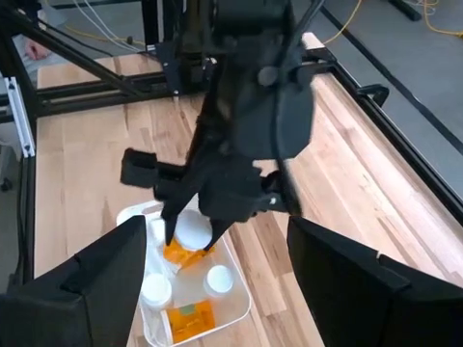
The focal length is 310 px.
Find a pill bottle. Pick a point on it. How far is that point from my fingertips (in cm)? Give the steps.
Where the fingertips would meet: pixel (221, 227), depth ~ 10.9 cm
Pill bottle: pixel (191, 317), depth ~ 42.6 cm
Forward = object depth - fingertip depth = 42.6 - 10.9 = 31.7 cm
Right of the fingertips ~ -1.0 cm
Down from the fingertips ~ 17.8 cm
Straight-line distance = sqrt(forward**2 + right**2 + down**2) = sqrt(31.7**2 + (-1.0)**2 + 17.8**2) = 36.4 cm
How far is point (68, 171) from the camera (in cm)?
60.5
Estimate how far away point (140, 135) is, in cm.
66.5
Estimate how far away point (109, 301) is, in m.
0.07
